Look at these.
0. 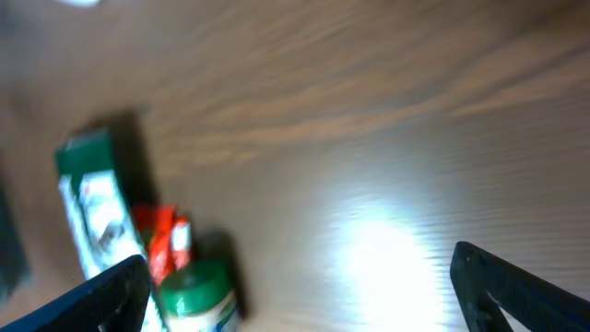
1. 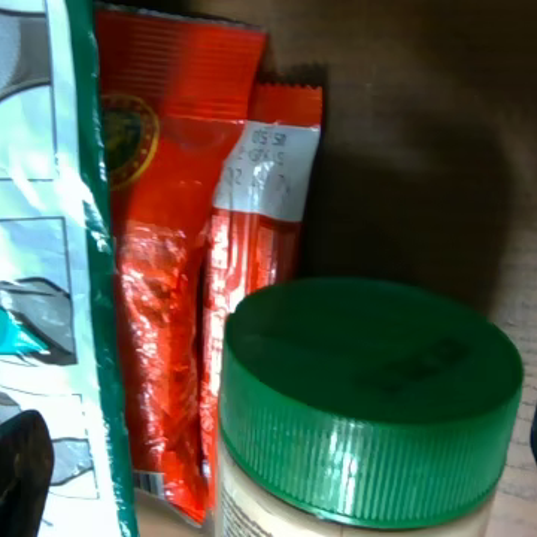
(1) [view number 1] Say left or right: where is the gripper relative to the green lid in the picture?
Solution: left
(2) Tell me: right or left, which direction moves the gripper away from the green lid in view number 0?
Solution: right
